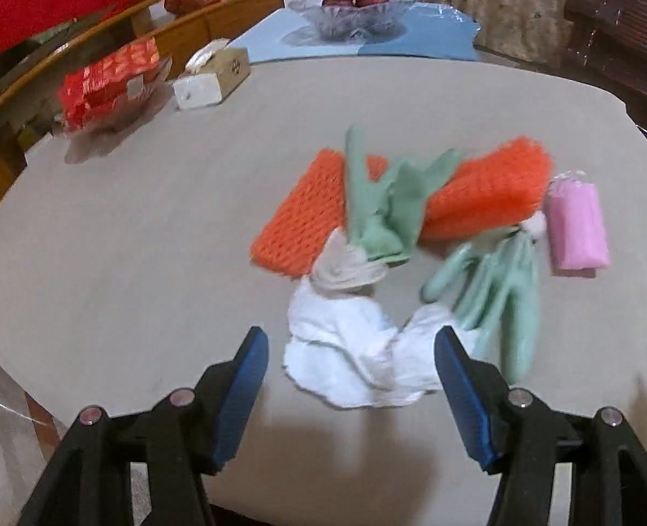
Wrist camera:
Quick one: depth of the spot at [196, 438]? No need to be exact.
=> 68 mm
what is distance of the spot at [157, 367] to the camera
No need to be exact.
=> 222 mm
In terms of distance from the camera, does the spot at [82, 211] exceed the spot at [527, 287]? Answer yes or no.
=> yes
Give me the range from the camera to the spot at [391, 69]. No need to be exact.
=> 449 mm
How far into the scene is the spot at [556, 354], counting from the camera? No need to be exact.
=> 180 mm
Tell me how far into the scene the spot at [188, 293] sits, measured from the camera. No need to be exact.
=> 258 mm
